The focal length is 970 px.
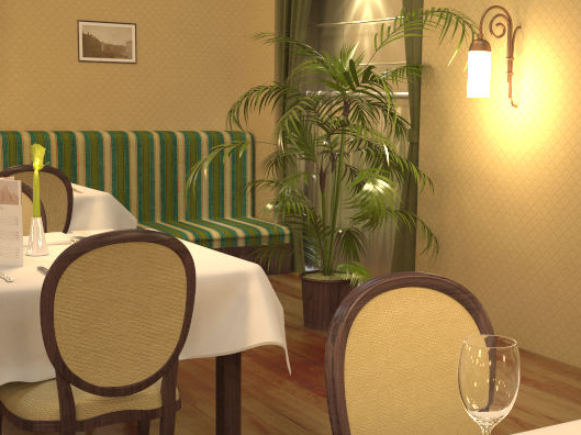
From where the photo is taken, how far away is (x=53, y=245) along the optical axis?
3611mm

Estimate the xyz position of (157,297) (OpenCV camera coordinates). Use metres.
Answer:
(-0.37, 0.22, 2.74)

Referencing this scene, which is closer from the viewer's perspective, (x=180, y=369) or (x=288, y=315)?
(x=180, y=369)

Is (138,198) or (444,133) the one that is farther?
(138,198)

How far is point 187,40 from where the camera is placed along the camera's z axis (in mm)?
7567

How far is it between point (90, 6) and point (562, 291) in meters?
4.12

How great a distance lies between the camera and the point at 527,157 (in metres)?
5.02

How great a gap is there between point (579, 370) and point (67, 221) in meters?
2.69

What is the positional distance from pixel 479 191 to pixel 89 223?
2135mm

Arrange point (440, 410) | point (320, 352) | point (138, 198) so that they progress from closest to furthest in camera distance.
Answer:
point (440, 410)
point (320, 352)
point (138, 198)

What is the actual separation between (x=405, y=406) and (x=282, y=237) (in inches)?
208

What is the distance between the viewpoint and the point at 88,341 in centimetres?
267

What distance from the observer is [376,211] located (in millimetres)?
5280

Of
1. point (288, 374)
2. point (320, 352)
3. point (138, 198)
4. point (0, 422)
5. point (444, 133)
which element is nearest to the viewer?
point (0, 422)

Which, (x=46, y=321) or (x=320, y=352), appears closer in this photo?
(x=46, y=321)

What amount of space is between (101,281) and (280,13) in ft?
16.1

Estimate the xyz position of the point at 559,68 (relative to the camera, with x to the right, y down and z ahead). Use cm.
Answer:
(134, -74, 479)

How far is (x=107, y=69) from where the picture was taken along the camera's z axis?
7296 mm

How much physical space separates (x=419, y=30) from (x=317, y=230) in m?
1.40

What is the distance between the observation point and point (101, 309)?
105 inches

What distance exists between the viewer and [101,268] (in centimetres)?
262

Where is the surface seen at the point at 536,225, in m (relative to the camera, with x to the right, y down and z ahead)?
(1.28, 0.04, 4.99)

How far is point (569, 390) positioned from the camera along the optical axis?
14.4ft
